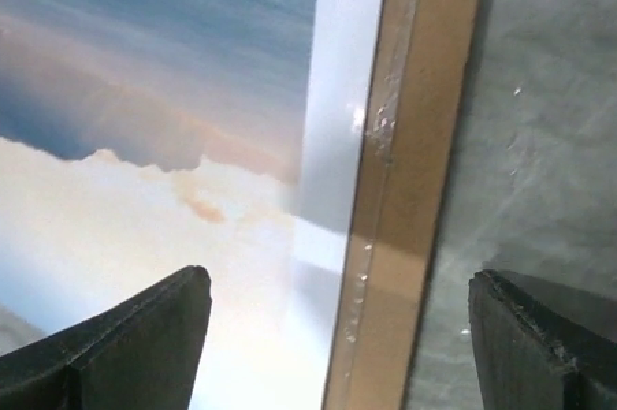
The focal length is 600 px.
The board seen at 408,181 is positioned to the gripper's right.
Looking down the gripper's axis, the fingertips are behind the board seen at 408,181 by 2.0 centimetres.
